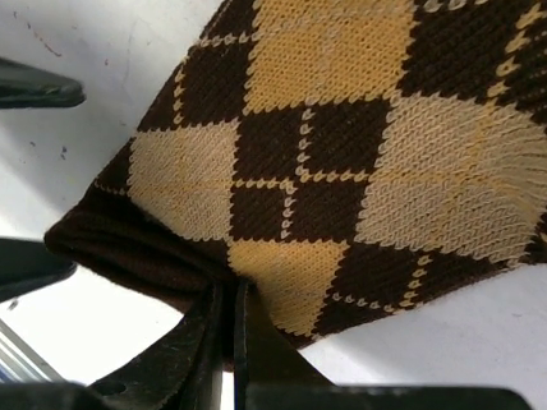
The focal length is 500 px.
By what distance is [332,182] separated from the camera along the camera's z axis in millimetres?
107

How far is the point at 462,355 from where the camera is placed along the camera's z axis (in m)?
0.126

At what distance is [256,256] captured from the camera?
128 mm

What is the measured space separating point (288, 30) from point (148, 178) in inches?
2.22

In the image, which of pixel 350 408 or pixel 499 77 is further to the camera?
pixel 499 77

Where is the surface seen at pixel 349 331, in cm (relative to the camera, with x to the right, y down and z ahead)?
(2.2, 3.6, 14.3)

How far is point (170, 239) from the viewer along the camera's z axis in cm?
13.9

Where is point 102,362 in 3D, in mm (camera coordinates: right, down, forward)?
(-87, 80, 248)

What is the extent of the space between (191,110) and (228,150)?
0.040 feet

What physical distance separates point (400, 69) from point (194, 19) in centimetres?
5.1

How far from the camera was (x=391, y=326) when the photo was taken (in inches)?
5.25

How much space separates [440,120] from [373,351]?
0.078 m

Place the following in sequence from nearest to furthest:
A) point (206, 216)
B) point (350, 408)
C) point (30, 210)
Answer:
point (350, 408), point (206, 216), point (30, 210)

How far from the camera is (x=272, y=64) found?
10.0 cm

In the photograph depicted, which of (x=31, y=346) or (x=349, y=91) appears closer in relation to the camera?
(x=349, y=91)

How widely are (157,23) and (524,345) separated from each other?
0.114 metres

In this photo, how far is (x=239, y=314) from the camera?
11.5cm

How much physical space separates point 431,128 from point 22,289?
116mm

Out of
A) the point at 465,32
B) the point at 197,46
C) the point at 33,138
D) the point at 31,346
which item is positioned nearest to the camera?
the point at 465,32

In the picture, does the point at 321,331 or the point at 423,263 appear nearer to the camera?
the point at 423,263

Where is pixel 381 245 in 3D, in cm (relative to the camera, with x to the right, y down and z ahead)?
(2.3, 0.9, 10.9)

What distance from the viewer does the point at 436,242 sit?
4.04 inches

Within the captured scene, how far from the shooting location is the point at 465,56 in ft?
0.263
